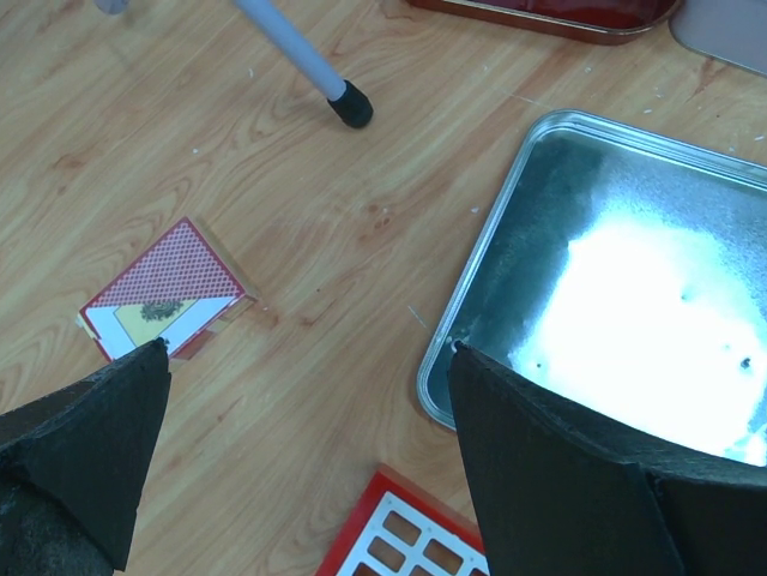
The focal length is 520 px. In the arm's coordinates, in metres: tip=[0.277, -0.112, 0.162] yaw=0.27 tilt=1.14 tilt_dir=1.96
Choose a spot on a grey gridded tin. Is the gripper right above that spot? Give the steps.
Grey gridded tin: at (633, 294)
Going straight down, the gripper lands at: (377, 383)
Offset right in the picture ≈ 0.134 m
Offset up in the picture ≈ 0.044 m
Picture right, in the arm's axes = (cos(yaw), sin(yaw)) = (cos(0.27), sin(0.27)) = (0.964, 0.267)
Picture up, in the arm's axes = (-sin(yaw), cos(yaw)) = (-0.267, 0.964)
Move = offset right · picture right + offset up · picture up = 0.134 · (0.964, 0.267) + 0.044 · (-0.267, 0.964) = (0.117, 0.078) m
New position = tip + move = (0.277, -0.112) + (0.117, 0.078) = (0.394, -0.034) m
Length of the move = √(0.117² + 0.078²) = 0.141 m
Lined up (within 0.02 m)? 0.141 ≥ 0.02, so no
